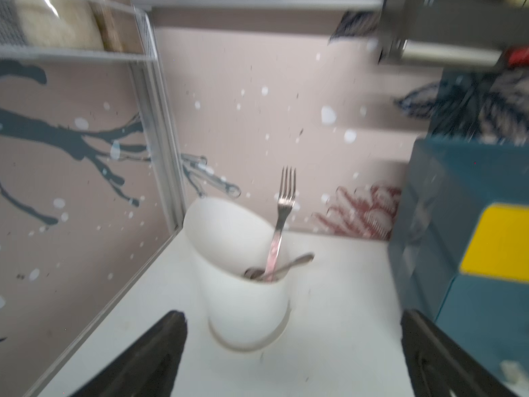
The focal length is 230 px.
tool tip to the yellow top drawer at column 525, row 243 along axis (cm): 9
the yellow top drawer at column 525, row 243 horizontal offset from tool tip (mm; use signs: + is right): 201
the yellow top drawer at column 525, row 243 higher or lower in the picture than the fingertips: higher
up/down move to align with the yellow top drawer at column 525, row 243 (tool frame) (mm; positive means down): 39
